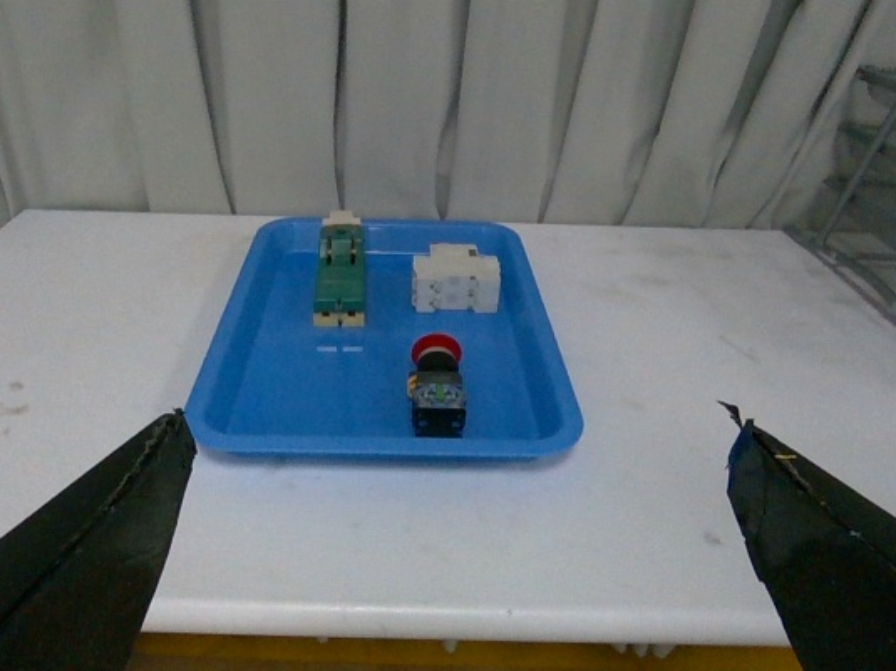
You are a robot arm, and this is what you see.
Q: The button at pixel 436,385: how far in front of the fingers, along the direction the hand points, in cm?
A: 27.6
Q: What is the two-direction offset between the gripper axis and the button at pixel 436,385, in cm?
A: right by 2.2; down by 21.7
